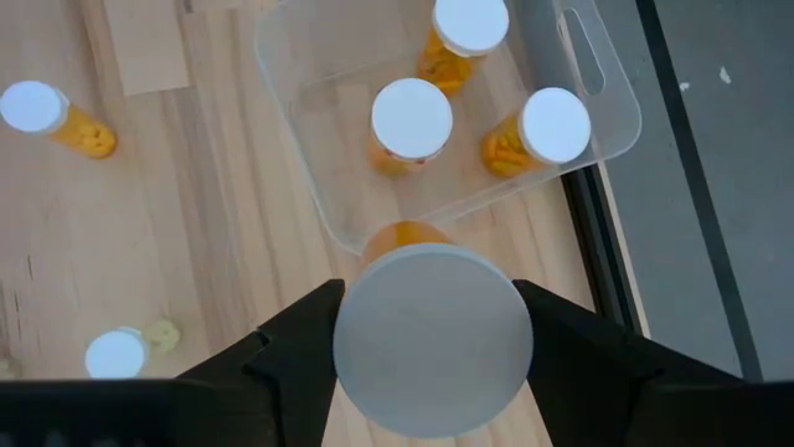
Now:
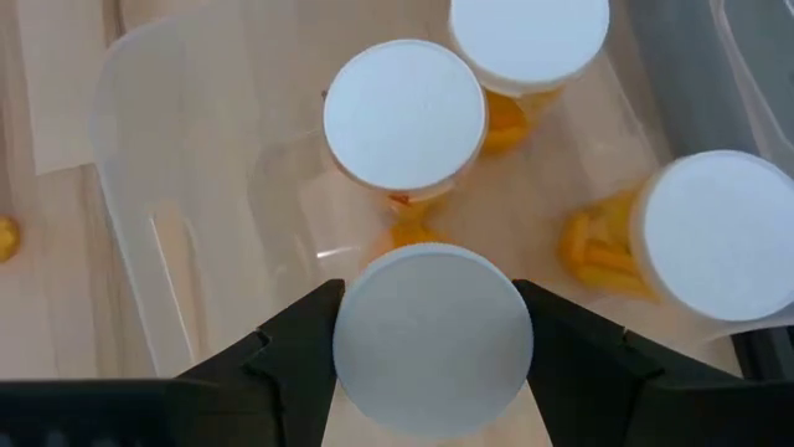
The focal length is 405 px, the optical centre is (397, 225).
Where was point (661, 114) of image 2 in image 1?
[535, 79]
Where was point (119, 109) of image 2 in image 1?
[189, 53]
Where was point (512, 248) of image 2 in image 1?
[456, 153]
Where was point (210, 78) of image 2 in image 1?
[257, 36]
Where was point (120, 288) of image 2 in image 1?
[200, 177]
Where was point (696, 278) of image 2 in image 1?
[544, 142]
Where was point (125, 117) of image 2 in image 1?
[194, 59]
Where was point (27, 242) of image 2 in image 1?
[123, 145]
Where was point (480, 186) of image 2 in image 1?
hidden
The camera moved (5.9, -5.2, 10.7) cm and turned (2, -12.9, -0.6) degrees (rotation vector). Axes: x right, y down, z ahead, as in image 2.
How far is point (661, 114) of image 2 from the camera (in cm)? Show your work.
Same point in image 1: (535, 79)
Lens distortion: small
With the camera's turn undone = (535, 79) rotated by (-2, 12.9, 0.6) degrees = (646, 82)
Disparity in y = 82 - 114 = -32 px
Pixels from centre = 82 - 225 = -143 px
Depth = (focal length * move down - pixels from centre * move ahead) / disparity = (405 * (-5.2) - (-143) * 10.7) / (-32) = (-2106 - (-1530.1)) / (-32) = -575.9 / (-32) = 18.0 cm
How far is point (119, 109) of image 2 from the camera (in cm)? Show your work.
Same point in image 1: (189, 53)
Lens distortion: small
With the camera's turn undone = (189, 53) rotated by (-2, 12.9, 0.6) degrees = (297, 81)
Disparity in x = 297 - 119 = 178 px
Pixels from centre = 297 - 397 = -100 px
Depth = (focal length * move right - pixels from centre * move ahead) / disparity = (405 * 5.9 - (-100) * 10.7) / 178 = (2389.5 - (-1070)) / 178 = 3459.5 / 178 = 19.4 cm
